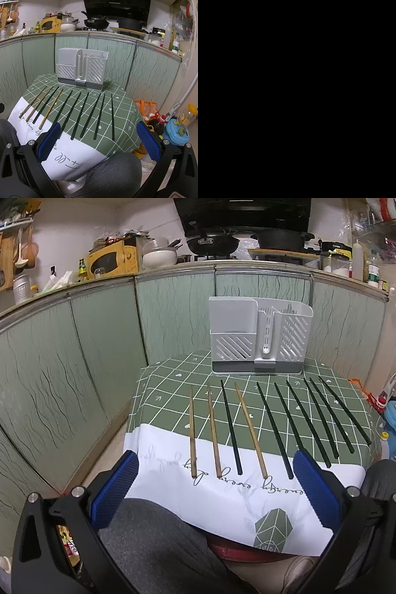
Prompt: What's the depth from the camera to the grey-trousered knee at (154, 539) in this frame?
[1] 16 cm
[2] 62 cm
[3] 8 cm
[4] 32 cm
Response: [1]

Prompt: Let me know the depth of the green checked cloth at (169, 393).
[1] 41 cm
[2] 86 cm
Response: [1]

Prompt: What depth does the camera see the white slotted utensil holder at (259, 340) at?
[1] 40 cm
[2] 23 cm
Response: [1]

